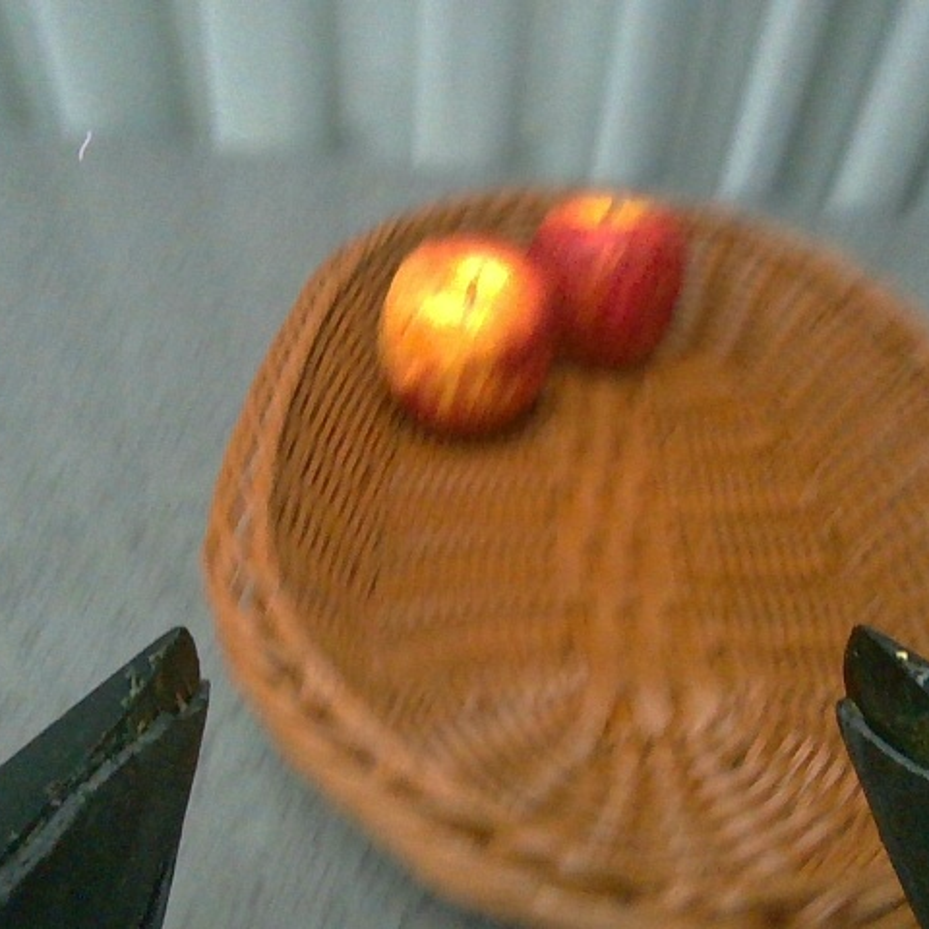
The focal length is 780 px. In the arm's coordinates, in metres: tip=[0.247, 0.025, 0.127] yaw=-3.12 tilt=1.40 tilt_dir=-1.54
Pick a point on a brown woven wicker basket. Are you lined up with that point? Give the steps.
Brown woven wicker basket: at (544, 647)
Where the gripper would land, going straight down: (481, 832)
Gap right in the image: about 0.025 m
Gap up in the image: about 0.081 m
Image right, in the arm's axes = (cos(yaw), sin(yaw)) = (cos(-3.12), sin(-3.12)) = (-1.000, -0.022)
Image up, in the arm's axes = (-sin(yaw), cos(yaw)) = (0.022, -1.000)
Move = gap right * image right + gap up * image up = 0.025 * (-1.000, -0.022) + 0.081 * (0.022, -1.000) = (-0.023, -0.082) m
Goal = tip + move = (0.247, 0.025) + (-0.023, -0.082) = (0.224, -0.057) m
Length of the move = sqrt((-0.023)^2 + (-0.082)^2) = 0.085 m
Lined up (within 0.02 m)? 0.085 >= 0.02, so no
